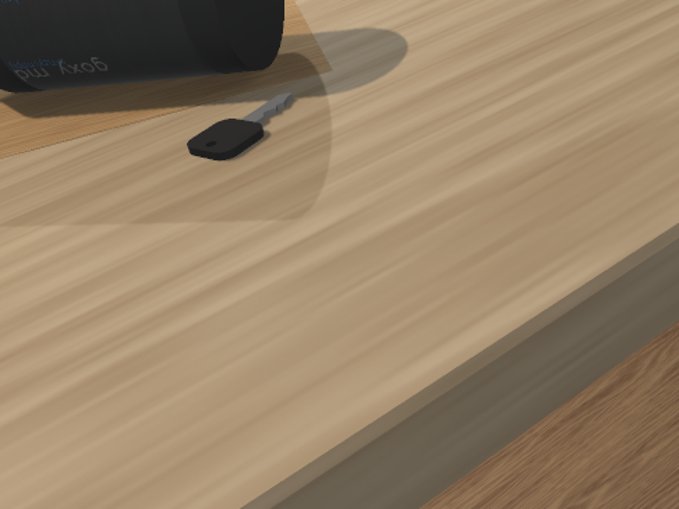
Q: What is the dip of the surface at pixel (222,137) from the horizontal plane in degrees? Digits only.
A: 1
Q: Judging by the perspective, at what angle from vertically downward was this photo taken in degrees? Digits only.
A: 55
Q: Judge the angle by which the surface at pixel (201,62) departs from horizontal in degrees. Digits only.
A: 53
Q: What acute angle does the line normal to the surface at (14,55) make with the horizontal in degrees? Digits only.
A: 12
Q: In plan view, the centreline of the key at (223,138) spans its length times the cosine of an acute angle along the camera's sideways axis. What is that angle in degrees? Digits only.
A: 52
